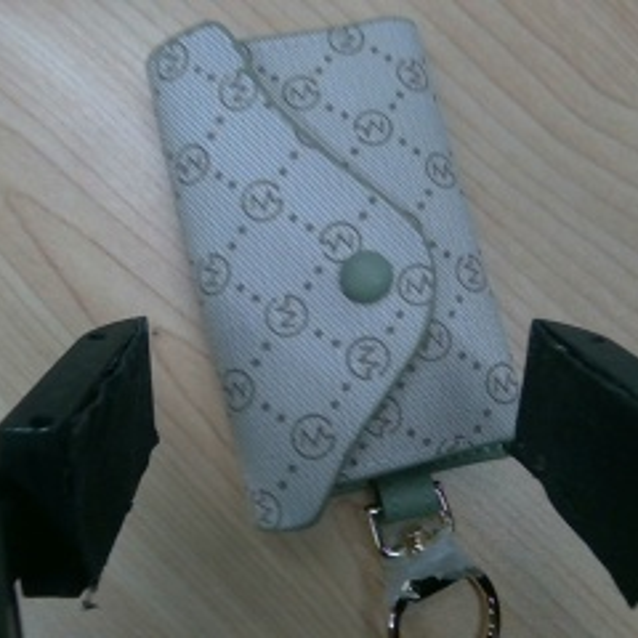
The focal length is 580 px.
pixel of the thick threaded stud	not in frame
viewer distance to the round green stud	11.4 centimeters
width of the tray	no tray in view
